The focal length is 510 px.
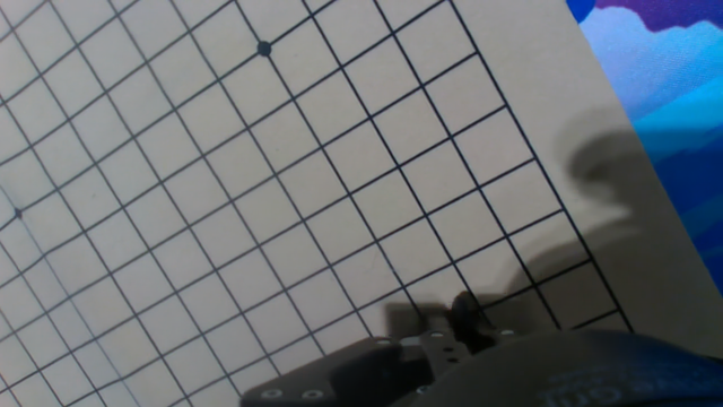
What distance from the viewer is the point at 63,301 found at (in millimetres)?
248

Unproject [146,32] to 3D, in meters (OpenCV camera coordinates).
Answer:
(-0.093, -0.072, 0.215)

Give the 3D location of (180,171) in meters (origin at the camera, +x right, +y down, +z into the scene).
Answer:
(-0.083, -0.015, 0.224)

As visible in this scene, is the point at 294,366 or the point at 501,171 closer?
the point at 501,171

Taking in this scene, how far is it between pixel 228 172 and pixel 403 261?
0.084 m

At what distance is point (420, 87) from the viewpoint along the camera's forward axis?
198mm

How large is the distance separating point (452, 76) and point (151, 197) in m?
0.141

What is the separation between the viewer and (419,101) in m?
0.199

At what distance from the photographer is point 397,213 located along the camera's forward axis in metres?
0.210

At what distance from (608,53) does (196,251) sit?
0.186 metres

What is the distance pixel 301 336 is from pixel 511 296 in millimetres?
93

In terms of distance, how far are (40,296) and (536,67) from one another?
250mm

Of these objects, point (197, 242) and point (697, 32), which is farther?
point (197, 242)

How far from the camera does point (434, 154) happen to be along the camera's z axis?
20.2 cm

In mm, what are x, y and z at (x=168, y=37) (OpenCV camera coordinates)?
(-83, -70, 213)

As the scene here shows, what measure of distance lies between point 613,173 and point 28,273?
0.267 metres

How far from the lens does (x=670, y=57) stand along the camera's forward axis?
0.180 m

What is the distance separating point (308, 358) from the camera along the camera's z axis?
23.0 centimetres

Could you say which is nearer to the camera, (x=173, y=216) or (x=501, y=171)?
(x=501, y=171)

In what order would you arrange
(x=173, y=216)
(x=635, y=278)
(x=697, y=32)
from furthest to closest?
(x=173, y=216)
(x=635, y=278)
(x=697, y=32)

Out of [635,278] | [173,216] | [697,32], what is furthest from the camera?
[173,216]

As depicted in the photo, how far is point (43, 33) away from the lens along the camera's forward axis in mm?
223

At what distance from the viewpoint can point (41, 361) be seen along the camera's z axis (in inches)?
10.15
